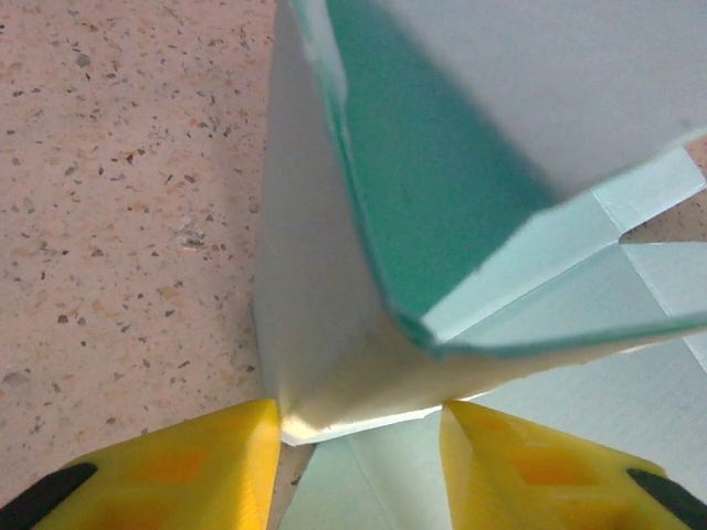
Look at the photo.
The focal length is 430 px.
Question: What distance separates the spot at pixel <239, 85> from the camera? (in inches) A rough figure will do.
Answer: 6 in.

Question: What distance separates the spot at pixel <259, 65> from the camera? (in inches) A rough figure will do.
Answer: 6 in.

Question: What distance separates the spot at pixel <12, 329> from the camera? (in inches) A rough figure will do.
Answer: 4 in.

Question: What distance separates the spot at pixel <405, 447> from the camera? (in inches) A rough figure will do.
Answer: 5 in.

Question: What distance separates the spot at pixel <171, 210> from the camera? (in inches) A rough figure will do.
Answer: 5 in.

